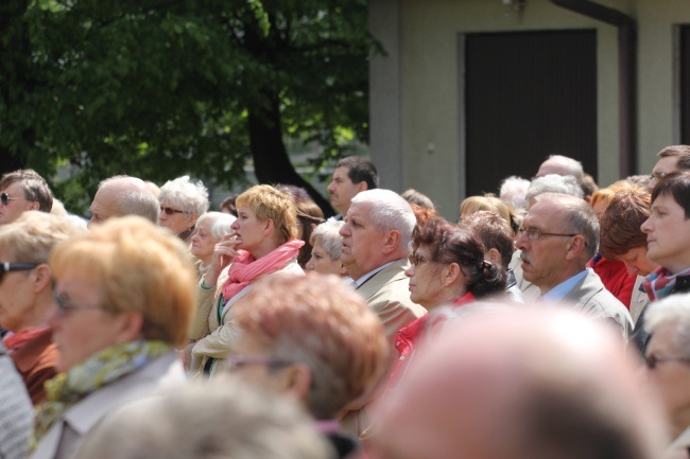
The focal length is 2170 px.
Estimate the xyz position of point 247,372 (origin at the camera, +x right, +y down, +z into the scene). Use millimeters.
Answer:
(-227, 335, 5060)

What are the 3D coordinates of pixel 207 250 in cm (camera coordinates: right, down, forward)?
(-86, 13, 1349)

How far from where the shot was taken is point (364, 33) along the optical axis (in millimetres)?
27449

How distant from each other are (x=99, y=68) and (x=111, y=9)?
5.74 feet

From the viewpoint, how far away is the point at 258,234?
12125mm

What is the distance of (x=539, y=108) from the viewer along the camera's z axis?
25906mm

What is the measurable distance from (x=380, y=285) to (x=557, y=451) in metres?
8.23

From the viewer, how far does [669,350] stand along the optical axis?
6101mm

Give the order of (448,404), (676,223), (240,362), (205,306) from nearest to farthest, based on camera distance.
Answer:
(448,404) < (240,362) < (676,223) < (205,306)

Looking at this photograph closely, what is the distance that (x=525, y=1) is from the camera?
83.6 feet

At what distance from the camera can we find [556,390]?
7.82 feet

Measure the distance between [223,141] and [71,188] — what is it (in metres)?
3.16

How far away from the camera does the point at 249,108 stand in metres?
27.8

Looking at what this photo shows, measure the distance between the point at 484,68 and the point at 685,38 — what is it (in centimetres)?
333

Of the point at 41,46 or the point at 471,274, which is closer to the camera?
the point at 471,274

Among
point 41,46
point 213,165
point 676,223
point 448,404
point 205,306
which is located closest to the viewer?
point 448,404

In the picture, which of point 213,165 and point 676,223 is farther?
point 213,165

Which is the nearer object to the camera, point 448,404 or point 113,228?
point 448,404

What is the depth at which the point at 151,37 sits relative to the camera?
24574mm

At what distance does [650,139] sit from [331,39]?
7018 mm

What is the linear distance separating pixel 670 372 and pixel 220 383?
3.26m

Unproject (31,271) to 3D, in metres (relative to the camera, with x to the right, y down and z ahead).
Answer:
(-1.08, 0.15, 7.48)

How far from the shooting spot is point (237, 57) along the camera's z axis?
25.7 meters
